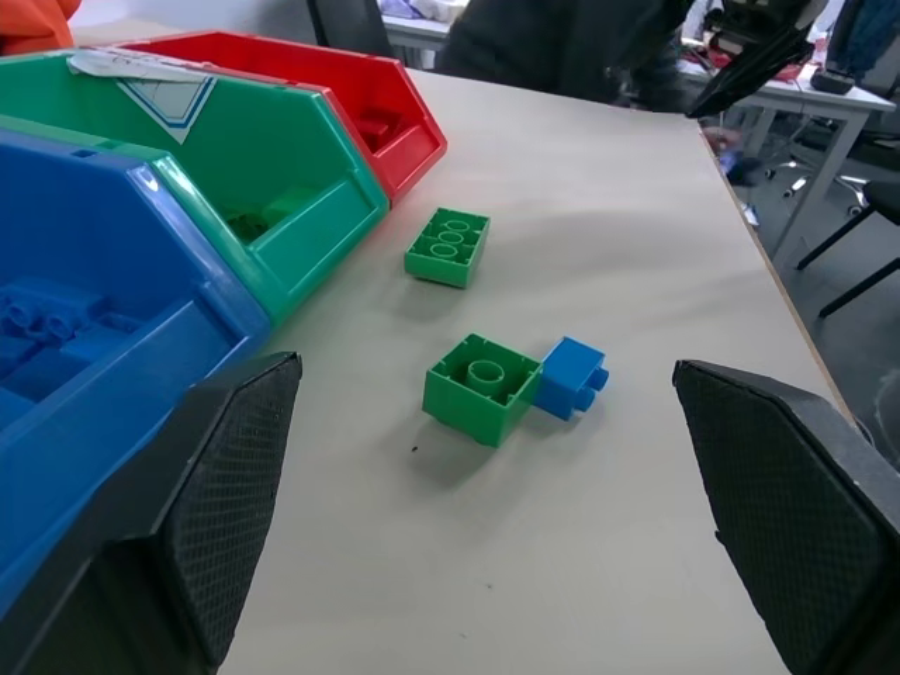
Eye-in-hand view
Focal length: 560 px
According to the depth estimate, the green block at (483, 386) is 0.195m from the camera.
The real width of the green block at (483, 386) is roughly 0.036m.
